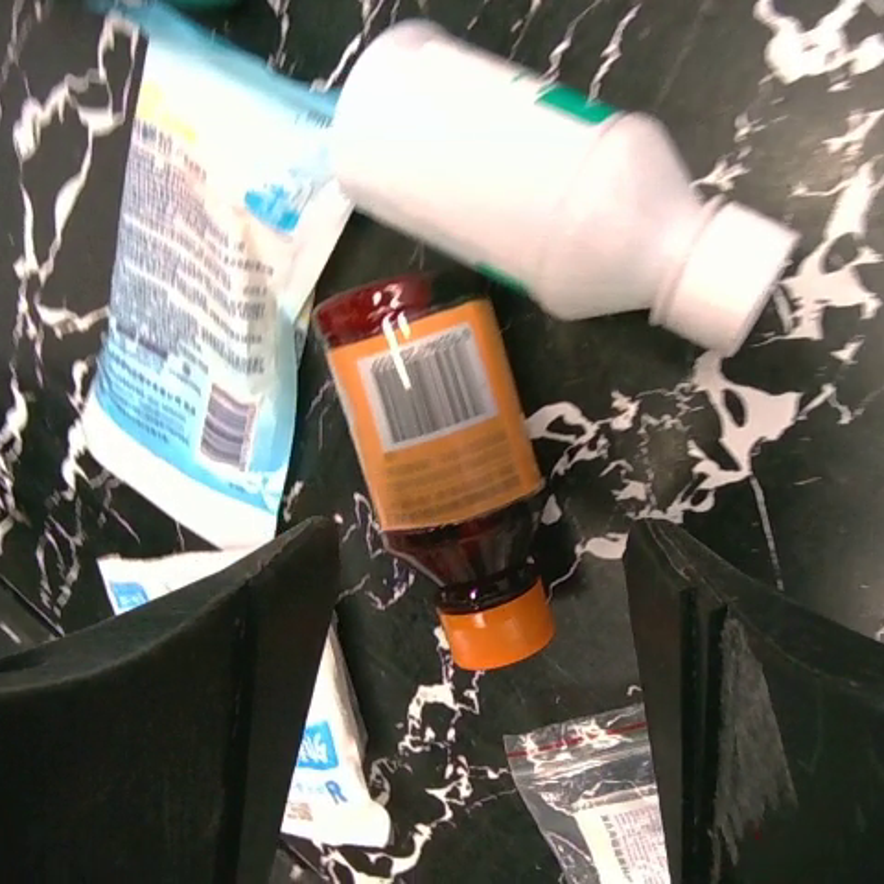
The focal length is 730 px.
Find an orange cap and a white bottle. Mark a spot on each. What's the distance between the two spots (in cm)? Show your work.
Orange cap: at (501, 636), depth ≈ 18.0 cm
White bottle: at (553, 192), depth ≈ 14.6 cm
Gap in the image plane ≈ 9.9 cm
Depth gap = 18.0 - 14.6 = 3.4 cm
Distance = √(gap in the image plane² + depth gap²) = √(9.9² + 3.4²) = 10.5 cm
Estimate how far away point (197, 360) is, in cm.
21.9
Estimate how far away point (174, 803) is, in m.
0.075
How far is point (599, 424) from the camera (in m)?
0.195
